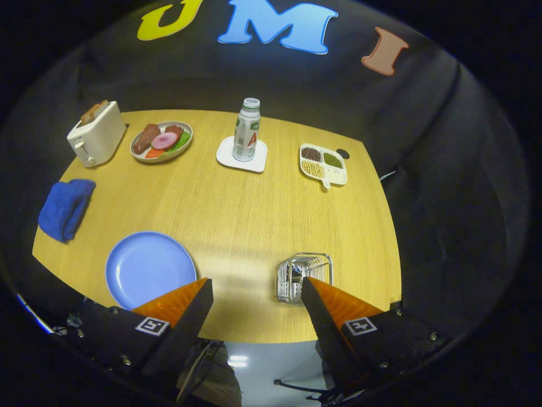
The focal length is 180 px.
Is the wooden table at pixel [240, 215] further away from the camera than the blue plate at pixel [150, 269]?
yes
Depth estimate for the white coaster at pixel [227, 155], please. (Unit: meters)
0.487 meters
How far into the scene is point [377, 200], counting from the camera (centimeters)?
51.8 centimeters
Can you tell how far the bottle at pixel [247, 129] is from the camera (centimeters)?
38.7 centimeters
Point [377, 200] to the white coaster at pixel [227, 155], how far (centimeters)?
48.0 centimeters
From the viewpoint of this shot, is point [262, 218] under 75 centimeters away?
yes
